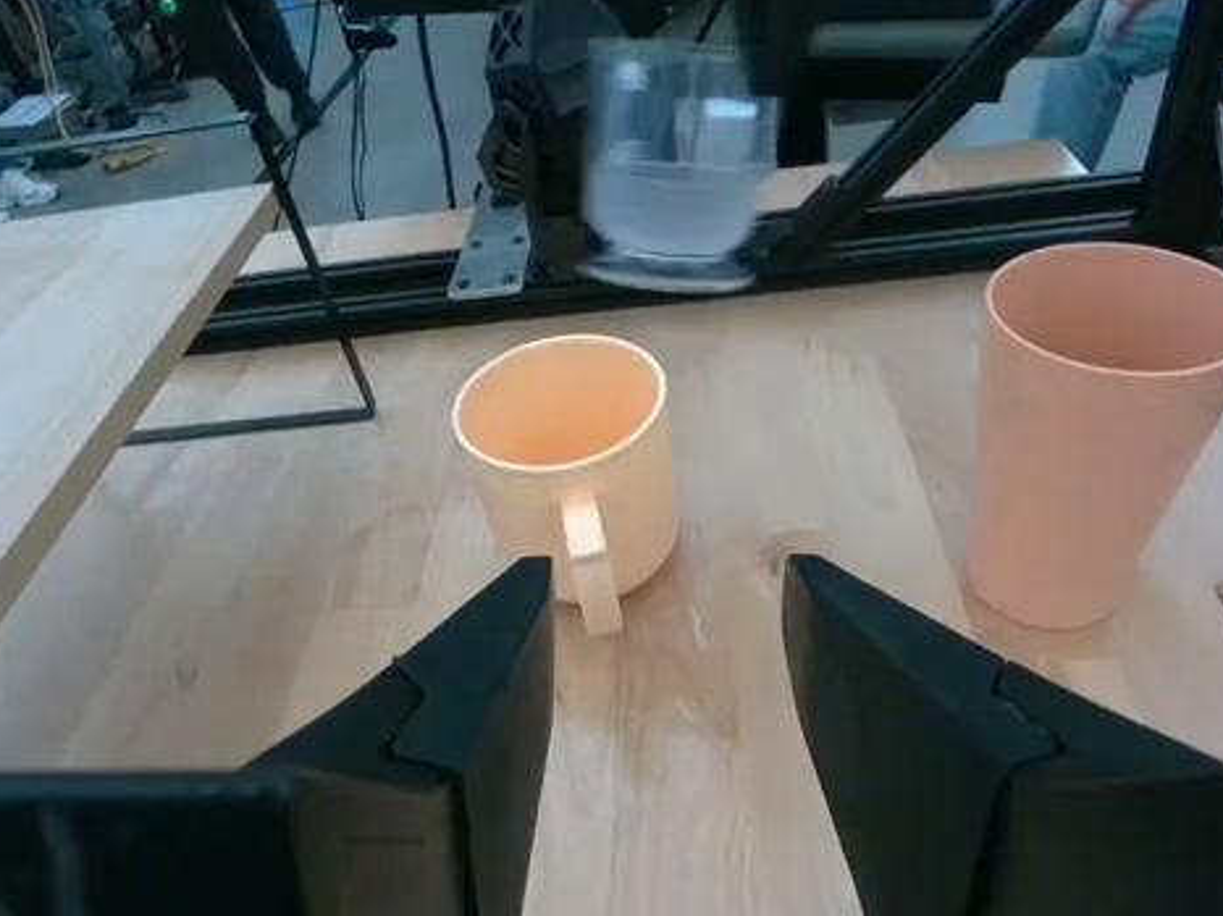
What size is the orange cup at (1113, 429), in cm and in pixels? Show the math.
Physical span ≈ 13.9 cm
Edges: (1096, 621), (1130, 244)
Apparent span = sqrt((1130 - 1096)^2 + (621 - 244)^2) = 379 px
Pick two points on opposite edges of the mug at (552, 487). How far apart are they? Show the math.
Physical span ≈ 7.6 cm
Edges: (481, 495), (671, 476)
Apparent span = sqrt((671 - 481)^2 + (495 - 476)^2) = 191 px
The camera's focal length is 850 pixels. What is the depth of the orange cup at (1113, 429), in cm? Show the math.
Distance = focal length * physical span / apparent span = 850 * 13.9 / 379 = 31.2 cm
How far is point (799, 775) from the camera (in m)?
0.299
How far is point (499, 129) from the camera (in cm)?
48.5
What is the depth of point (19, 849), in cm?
3.6
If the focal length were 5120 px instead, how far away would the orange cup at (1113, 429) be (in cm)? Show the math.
Distance = focal length * physical span / apparent span = 5120 * 13.9 / 379 = 187.8 cm
